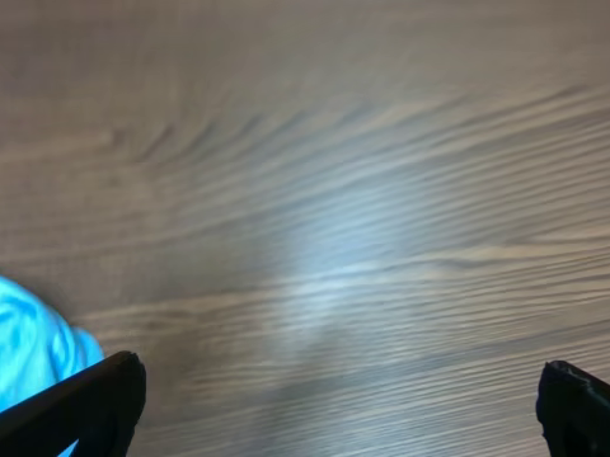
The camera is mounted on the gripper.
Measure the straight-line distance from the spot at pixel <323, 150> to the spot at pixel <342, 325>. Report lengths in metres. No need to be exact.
0.13 m

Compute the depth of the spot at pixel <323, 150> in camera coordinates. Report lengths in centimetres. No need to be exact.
31 cm

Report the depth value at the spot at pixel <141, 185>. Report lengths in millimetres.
295 mm

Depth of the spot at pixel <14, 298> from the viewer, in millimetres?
263 mm

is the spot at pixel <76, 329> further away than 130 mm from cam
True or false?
True

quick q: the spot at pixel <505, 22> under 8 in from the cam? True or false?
False

